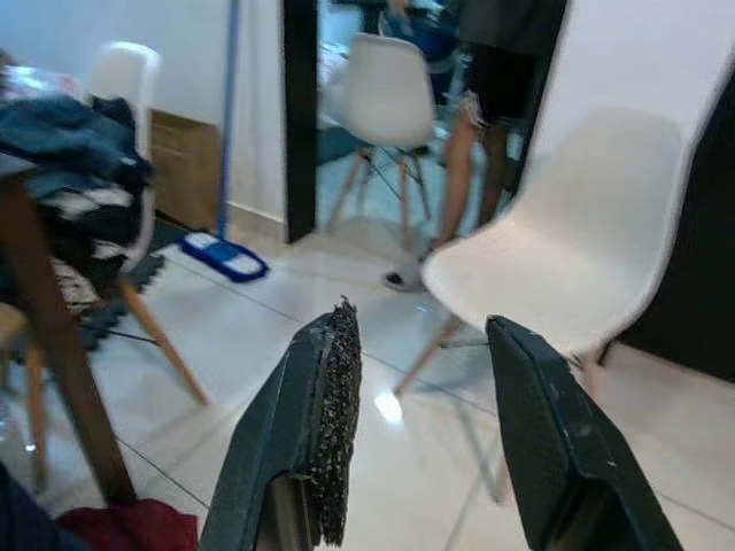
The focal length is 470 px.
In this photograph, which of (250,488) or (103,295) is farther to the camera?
(103,295)

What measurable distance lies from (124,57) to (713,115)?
123.3 cm

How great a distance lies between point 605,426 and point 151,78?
105.0 cm

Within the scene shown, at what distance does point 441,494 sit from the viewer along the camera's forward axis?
95.6 centimetres

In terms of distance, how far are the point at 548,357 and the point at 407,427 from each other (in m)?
1.072

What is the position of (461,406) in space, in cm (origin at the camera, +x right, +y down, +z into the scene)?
(22.8, 33.0, 115.1)

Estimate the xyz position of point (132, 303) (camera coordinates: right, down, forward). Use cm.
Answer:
(-46.9, 6.3, 93.5)

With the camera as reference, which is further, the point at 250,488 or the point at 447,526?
the point at 447,526

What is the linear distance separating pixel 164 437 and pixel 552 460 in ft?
3.774

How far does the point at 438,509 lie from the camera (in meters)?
0.930

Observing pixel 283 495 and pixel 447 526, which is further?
pixel 447 526

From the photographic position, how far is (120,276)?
837mm

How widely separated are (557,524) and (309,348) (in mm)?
50

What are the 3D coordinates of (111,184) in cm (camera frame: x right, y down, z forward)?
(-44.3, -15.2, 81.1)

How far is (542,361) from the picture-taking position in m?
0.086

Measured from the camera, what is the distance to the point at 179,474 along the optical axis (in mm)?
984

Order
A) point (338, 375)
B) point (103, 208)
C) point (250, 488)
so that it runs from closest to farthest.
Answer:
1. point (250, 488)
2. point (338, 375)
3. point (103, 208)

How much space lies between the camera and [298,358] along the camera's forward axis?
0.085m

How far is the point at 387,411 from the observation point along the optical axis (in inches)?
44.99

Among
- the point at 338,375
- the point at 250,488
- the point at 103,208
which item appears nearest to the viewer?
the point at 250,488

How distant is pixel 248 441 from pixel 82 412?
0.831 meters

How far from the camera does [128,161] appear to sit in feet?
2.659

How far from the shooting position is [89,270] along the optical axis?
0.780 metres
